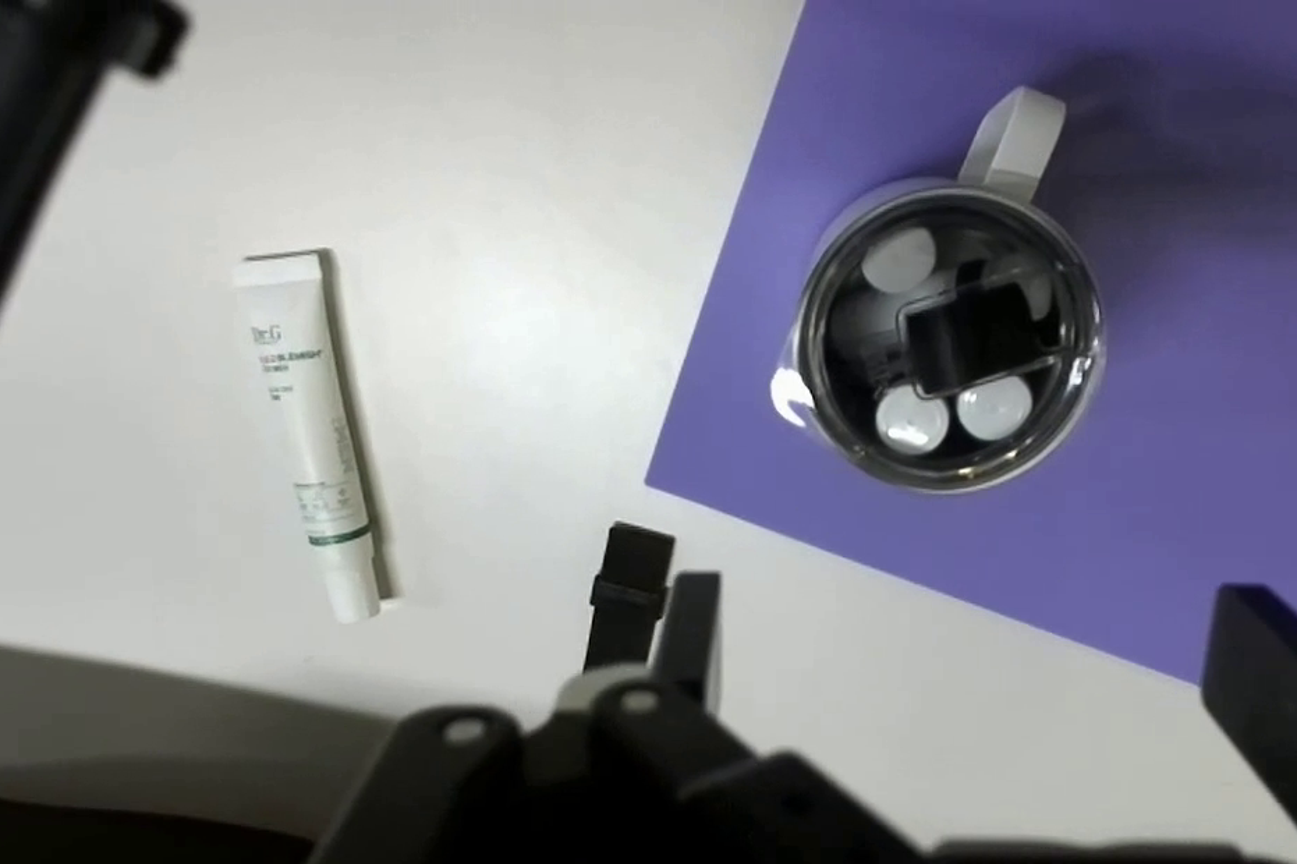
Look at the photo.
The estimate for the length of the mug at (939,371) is eleven centimetres.
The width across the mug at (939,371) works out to eight centimetres.
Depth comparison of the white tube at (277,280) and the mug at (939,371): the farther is the white tube.
